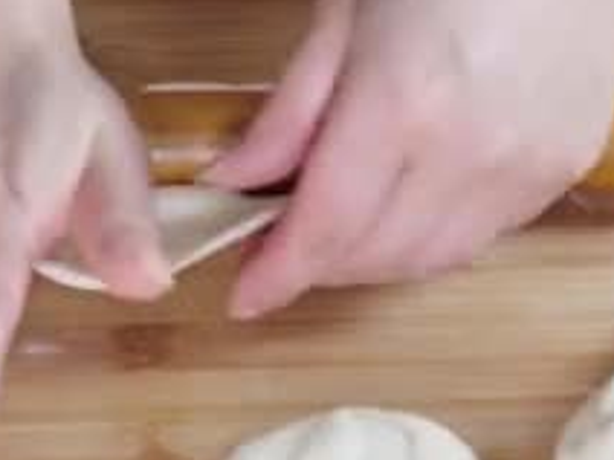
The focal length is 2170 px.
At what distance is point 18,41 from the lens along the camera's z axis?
883mm

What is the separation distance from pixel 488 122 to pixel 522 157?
25 millimetres

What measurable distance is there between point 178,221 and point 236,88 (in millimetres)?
76

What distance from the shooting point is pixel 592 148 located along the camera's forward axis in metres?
0.90

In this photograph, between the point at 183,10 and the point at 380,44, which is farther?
the point at 183,10

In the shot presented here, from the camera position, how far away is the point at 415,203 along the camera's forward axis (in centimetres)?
88

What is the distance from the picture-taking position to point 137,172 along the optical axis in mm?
875

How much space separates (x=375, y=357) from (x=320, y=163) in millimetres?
91

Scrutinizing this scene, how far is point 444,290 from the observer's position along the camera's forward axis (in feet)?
3.04

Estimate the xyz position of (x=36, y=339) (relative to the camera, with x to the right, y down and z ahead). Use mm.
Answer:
(-113, 46, 905)

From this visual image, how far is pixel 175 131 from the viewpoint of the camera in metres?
0.91

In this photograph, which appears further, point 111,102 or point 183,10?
point 183,10

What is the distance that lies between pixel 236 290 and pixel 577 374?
0.14m

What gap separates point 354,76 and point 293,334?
4.6 inches

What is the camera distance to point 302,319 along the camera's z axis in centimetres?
91

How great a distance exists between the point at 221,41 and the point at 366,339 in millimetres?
209

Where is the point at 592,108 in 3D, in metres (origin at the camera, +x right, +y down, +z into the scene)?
(0.12, -0.05, 0.89)

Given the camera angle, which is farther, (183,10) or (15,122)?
(183,10)

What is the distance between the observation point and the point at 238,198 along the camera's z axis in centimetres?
94

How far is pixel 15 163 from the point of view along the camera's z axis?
0.85m

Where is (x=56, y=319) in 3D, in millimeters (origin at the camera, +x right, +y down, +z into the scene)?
(-105, 38, 913)
